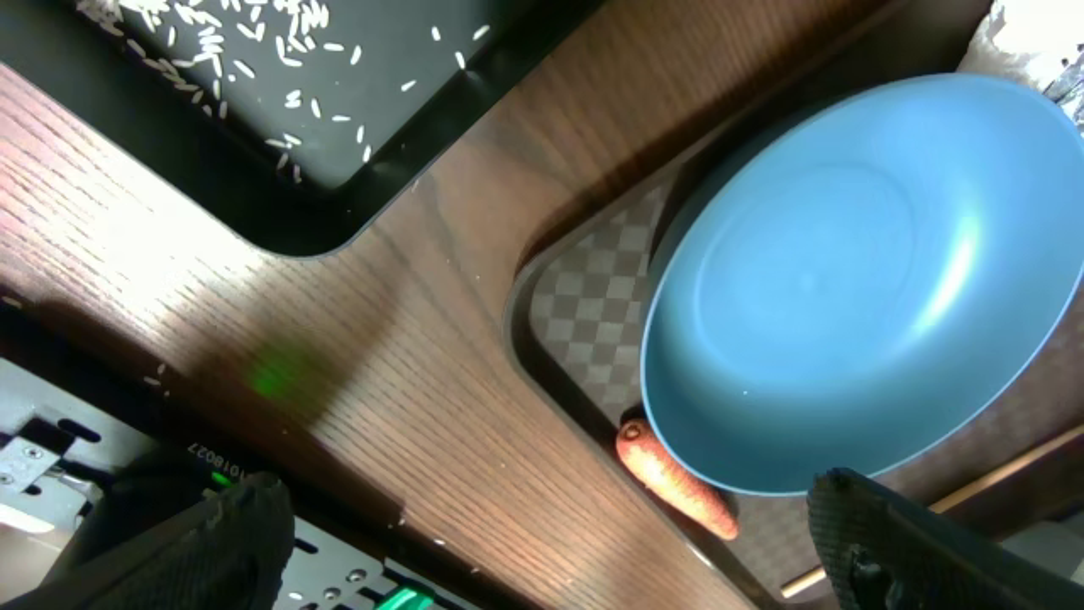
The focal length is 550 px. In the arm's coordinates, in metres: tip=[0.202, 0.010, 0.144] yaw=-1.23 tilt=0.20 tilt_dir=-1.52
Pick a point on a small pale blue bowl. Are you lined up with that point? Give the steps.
Small pale blue bowl: at (871, 277)
Going straight down, the gripper lands at: (473, 208)
Error right in the image ≈ 0.195 m
Error up in the image ≈ -0.043 m
Image right, in the arm's axes = (cos(yaw), sin(yaw)) = (cos(-1.23), sin(-1.23)) = (0.334, -0.942)
Image up, in the arm's axes = (-sin(yaw), cos(yaw)) = (0.942, 0.334)
Move = error right * image right + error up * image up = 0.195 * (0.334, -0.942) + (-0.043) * (0.942, 0.334) = (0.025, -0.198) m
Goal = tip + move = (0.202, 0.010) + (0.025, -0.198) = (0.227, -0.188) m
Length of the move = sqrt(0.025^2 + (-0.198)^2) = 0.200 m
Lined up (within 0.02 m)? 0.200 >= 0.02, so no
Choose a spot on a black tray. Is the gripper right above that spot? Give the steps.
Black tray: at (298, 221)
Going straight down, the gripper lands at: (473, 208)
Error right in the image ≈ -0.063 m
Error up in the image ≈ 0.004 m
Image right, in the arm's axes = (cos(yaw), sin(yaw)) = (cos(-1.23), sin(-1.23)) = (0.334, -0.942)
Image up, in the arm's axes = (-sin(yaw), cos(yaw)) = (0.942, 0.334)
Move = error right * image right + error up * image up = -0.063 * (0.334, -0.942) + 0.004 * (0.942, 0.334) = (-0.017, 0.061) m
Goal = tip + move = (0.202, 0.010) + (-0.017, 0.061) = (0.185, 0.071) m
Length of the move = sqrt((-0.017)^2 + 0.061^2) = 0.063 m
Lined up (within 0.02 m)? 0.063 >= 0.02, so no
